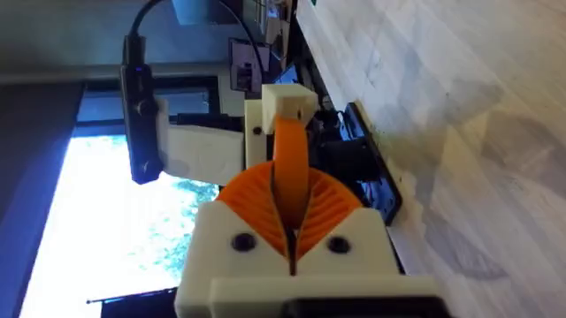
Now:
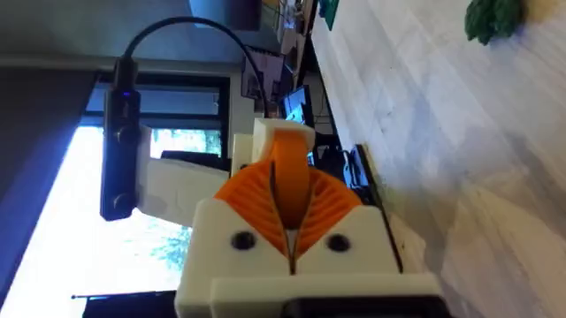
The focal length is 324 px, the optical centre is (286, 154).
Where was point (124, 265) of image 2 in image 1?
[133, 269]
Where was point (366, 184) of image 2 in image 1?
[362, 134]
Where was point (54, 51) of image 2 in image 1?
[39, 65]
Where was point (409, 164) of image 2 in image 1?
[401, 107]
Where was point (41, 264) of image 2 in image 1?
[51, 276]
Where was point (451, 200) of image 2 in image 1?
[437, 124]
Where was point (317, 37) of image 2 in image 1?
[302, 15]
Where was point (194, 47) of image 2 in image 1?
[179, 48]
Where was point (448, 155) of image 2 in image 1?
[431, 86]
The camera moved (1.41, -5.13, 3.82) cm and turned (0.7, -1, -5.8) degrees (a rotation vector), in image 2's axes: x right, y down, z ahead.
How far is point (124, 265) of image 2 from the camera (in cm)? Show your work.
Same point in image 1: (133, 269)
Lens distortion: small
Without the rotation = (133, 269) rotated by (-0.7, 1, 5.8) degrees = (128, 257)
Shift in y = 257 − 265 = -8 px, too small to triangulate
Estimated depth ≈ 248.9 cm
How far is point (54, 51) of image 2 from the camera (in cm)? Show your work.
Same point in image 1: (39, 65)
Lens distortion: small
Without the rotation = (39, 65) rotated by (-0.7, 1, 5.8) degrees = (59, 47)
Shift in x = 59 − 54 = 5 px, too small to triangulate
Estimated depth ≈ 298.2 cm
